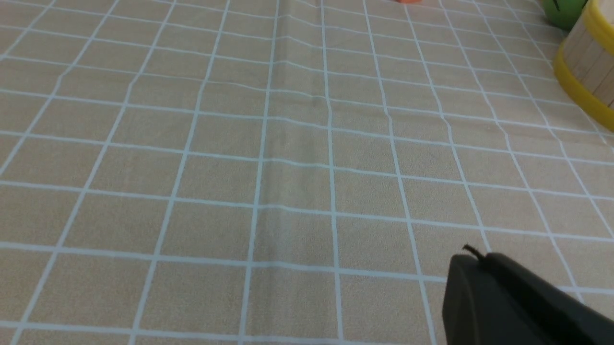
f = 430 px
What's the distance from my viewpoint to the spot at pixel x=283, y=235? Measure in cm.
Approximately 25.1 centimetres.
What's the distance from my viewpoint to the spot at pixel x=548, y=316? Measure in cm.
Approximately 8.7 centimetres.
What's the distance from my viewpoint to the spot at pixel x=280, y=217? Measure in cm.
Approximately 26.1 centimetres.
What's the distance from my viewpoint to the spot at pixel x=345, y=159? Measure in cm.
Approximately 30.8 centimetres.
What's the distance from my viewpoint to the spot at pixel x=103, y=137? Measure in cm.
Approximately 28.1 centimetres.
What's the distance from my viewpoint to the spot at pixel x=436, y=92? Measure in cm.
Approximately 39.6 centimetres.
